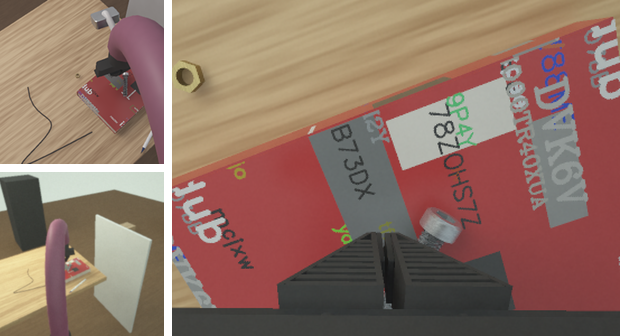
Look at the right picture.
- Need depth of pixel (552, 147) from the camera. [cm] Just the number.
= 18.6
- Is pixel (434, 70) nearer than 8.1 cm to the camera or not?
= Nope.
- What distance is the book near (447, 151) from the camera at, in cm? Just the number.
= 18.1
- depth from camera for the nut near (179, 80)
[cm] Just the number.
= 18.2
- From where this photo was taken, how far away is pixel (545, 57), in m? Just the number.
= 0.175
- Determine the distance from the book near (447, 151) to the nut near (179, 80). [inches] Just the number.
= 5.2
